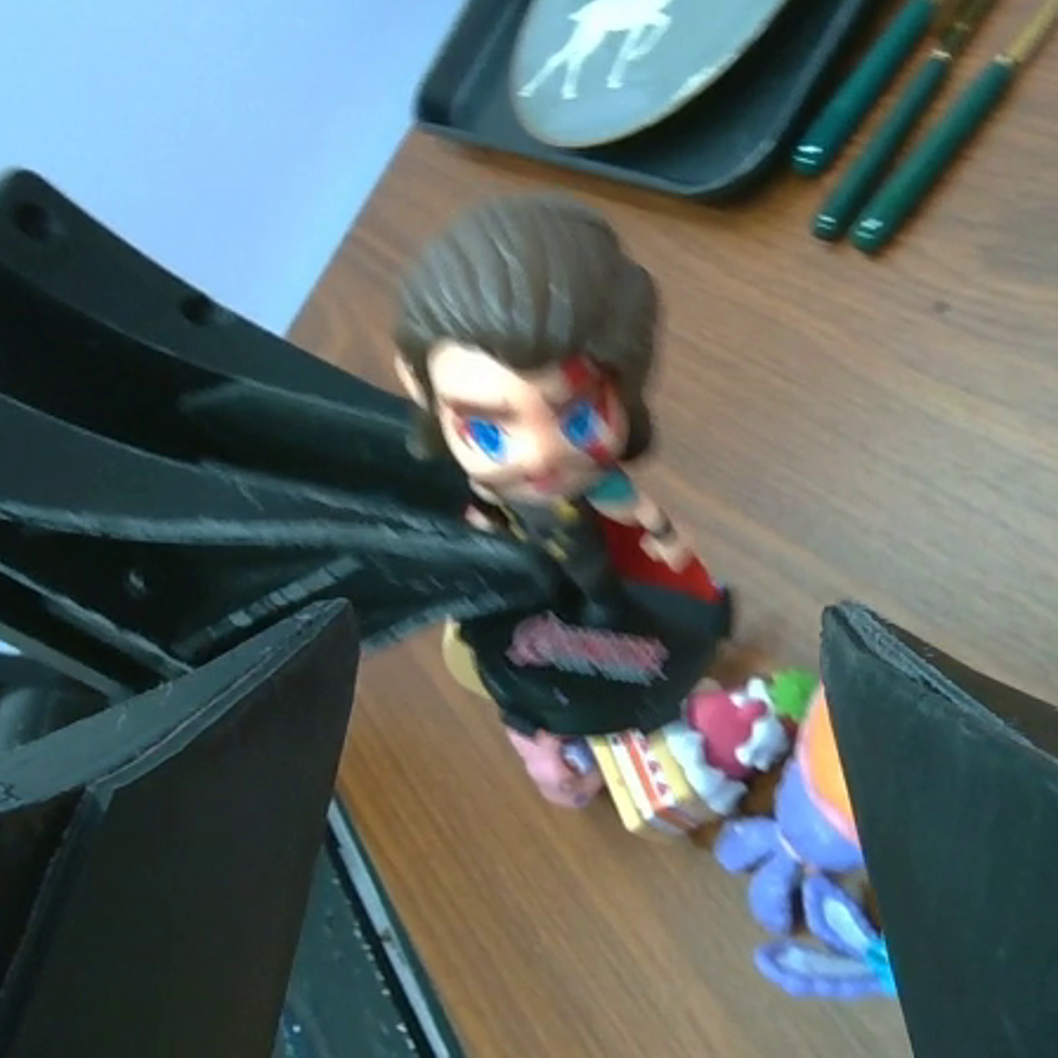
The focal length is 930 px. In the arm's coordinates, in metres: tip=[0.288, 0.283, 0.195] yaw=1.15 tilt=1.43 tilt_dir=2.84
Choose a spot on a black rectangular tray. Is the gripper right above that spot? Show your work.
Black rectangular tray: at (728, 138)
Spot straight below the gripper: (991, 796)
Offset right in the picture ≈ -0.051 m
Offset up in the picture ≈ 0.300 m
Picture right, in the arm's axes = (cos(yaw), sin(yaw)) = (cos(1.15), sin(1.15)) = (0.408, 0.913)
Picture up, in the arm's axes = (-sin(yaw), cos(yaw)) = (-0.913, 0.408)
Move = offset right × picture right + offset up × picture up = -0.051 × (0.408, 0.913) + 0.300 × (-0.913, 0.408) = (-0.295, 0.076) m
New position = tip + move = (0.288, 0.283) + (-0.295, 0.076) = (-0.007, 0.359) m
Length of the move = √((-0.295)² + 0.076²) = 0.305 m
Lined up (within 0.02 m)? 0.305 ≥ 0.02, so no
